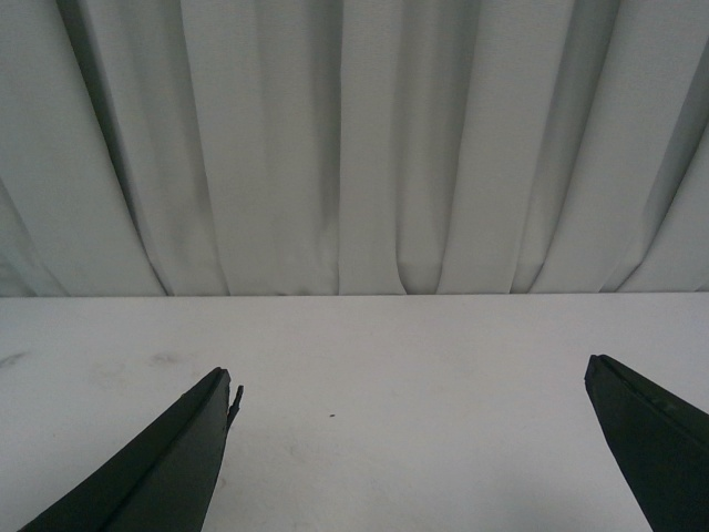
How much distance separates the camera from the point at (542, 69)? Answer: 38.9 centimeters
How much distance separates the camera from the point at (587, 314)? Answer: 54.5 centimeters
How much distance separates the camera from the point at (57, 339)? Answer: 51.7 centimeters
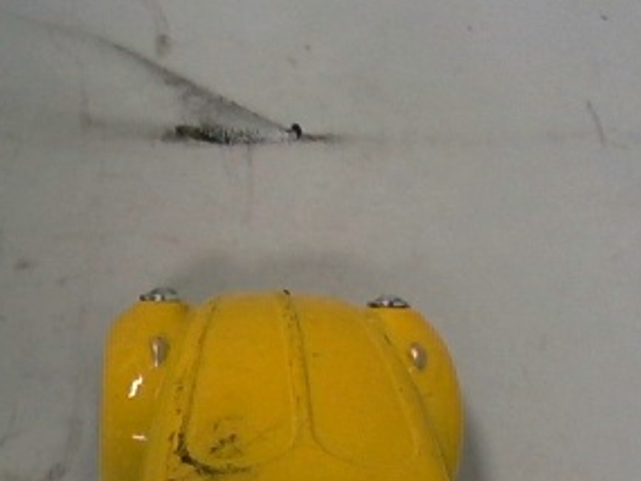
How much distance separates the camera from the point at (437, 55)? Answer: 17.5 centimeters
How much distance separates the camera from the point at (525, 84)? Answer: 17.7 centimeters
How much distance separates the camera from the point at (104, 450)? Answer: 10.5 centimeters
